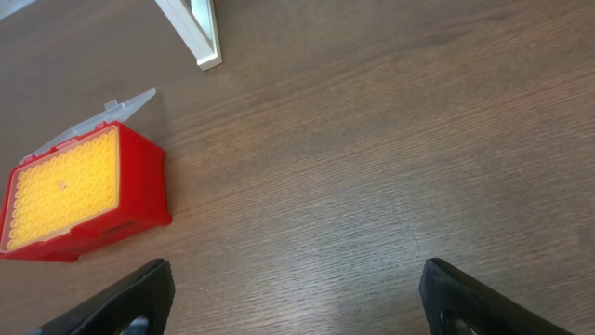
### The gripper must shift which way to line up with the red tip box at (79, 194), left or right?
left

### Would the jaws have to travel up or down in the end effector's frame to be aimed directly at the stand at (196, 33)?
up

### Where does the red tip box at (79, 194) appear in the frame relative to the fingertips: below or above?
above

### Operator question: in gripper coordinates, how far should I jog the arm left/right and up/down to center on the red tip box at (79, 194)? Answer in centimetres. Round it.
left 18; down 6

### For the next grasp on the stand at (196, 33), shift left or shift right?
left

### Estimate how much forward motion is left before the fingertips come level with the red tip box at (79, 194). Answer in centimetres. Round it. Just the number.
13

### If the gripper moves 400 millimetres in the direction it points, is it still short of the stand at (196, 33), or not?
no

